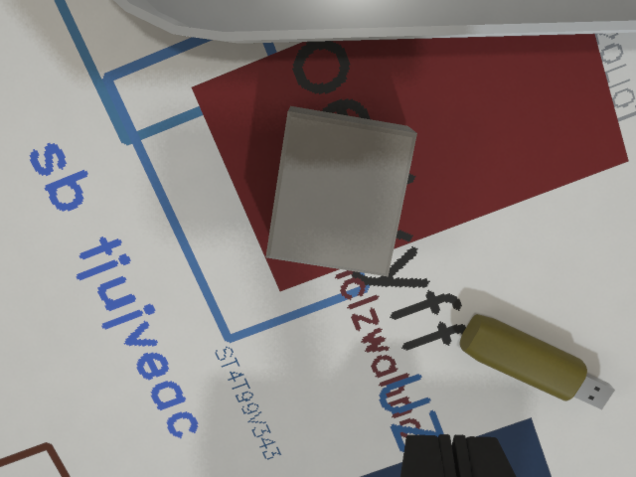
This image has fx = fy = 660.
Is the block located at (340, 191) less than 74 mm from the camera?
no
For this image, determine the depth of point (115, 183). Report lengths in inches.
8.0 in
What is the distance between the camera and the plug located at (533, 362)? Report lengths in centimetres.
20.8 cm
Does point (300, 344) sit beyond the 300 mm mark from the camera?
no
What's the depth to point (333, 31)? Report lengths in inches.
6.4 in
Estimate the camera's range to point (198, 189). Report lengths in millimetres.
205 mm
